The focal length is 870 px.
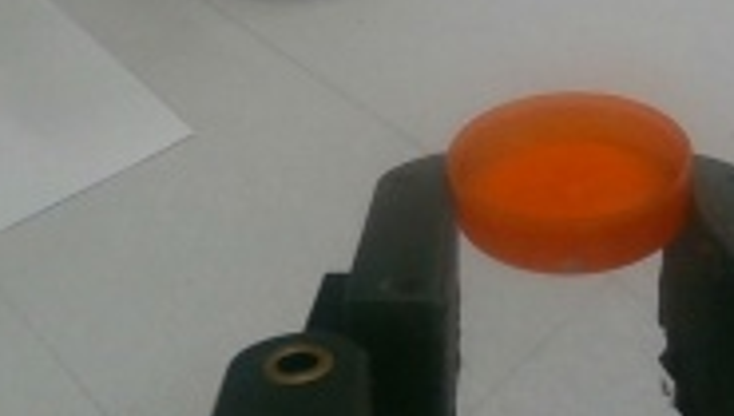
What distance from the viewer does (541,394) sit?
16.2 centimetres

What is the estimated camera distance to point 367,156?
0.689 ft

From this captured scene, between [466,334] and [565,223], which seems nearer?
[565,223]

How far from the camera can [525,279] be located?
0.182 metres

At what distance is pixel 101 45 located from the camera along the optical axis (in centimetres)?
24.4

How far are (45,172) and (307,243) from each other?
0.216ft

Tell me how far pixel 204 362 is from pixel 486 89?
102 millimetres

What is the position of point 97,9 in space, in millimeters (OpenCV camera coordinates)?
(-75, -57, 256)

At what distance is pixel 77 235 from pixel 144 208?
0.015 m

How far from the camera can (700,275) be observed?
8.4 centimetres

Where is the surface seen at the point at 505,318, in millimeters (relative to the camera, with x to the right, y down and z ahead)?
(29, 23, 175)

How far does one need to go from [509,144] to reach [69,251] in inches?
4.78

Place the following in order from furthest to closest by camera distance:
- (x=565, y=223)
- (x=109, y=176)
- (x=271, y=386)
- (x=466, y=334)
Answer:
1. (x=109, y=176)
2. (x=466, y=334)
3. (x=565, y=223)
4. (x=271, y=386)

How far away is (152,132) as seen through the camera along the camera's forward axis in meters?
0.219

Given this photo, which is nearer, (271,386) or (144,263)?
(271,386)

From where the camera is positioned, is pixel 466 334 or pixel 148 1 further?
pixel 148 1

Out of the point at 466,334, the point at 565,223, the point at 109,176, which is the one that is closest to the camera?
the point at 565,223

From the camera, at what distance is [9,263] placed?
0.192 meters

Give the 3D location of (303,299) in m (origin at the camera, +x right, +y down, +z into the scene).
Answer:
(-0.012, 0.019, 0.181)

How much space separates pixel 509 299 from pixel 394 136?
5.7 cm

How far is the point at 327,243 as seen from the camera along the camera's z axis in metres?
0.191

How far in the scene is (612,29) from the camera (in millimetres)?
242

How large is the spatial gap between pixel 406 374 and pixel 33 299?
13.3cm
